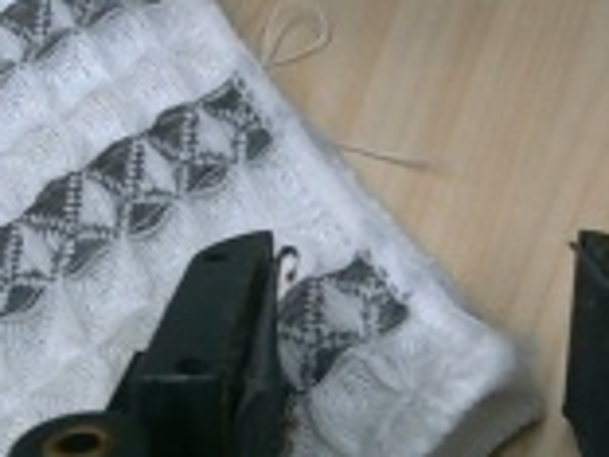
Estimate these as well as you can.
Which is nearer to the camera, would you say: the point at (411, 384) or the point at (462, 177)?
The point at (411, 384) is nearer.
I want the one farther from the camera, the point at (95, 244) or the point at (286, 80).
The point at (286, 80) is deeper.
Camera-to-point at (236, 193) range in meters?
Its depth is about 0.124 meters.
What's the distance from my viewpoint to the point at (126, 228) in meters?
Somewhere near 0.121 meters.
depth from camera for the point at (552, 275)
(Unit: meters)
Somewhere near 0.120 meters.
